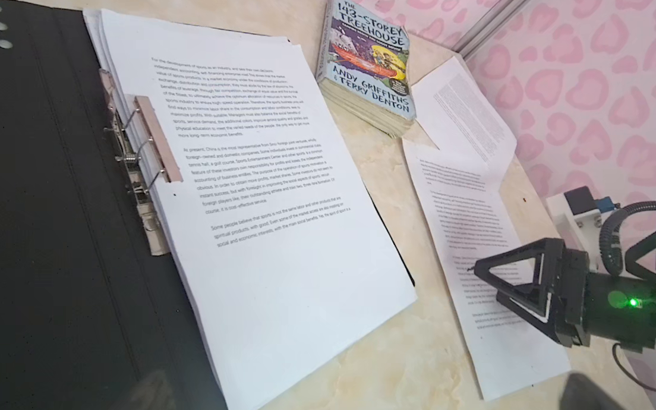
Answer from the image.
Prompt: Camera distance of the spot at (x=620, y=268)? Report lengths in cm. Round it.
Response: roughly 36 centimeters

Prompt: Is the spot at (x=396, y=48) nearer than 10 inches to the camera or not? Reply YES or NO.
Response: NO

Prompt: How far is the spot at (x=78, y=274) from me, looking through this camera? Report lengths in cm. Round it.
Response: roughly 25 centimeters

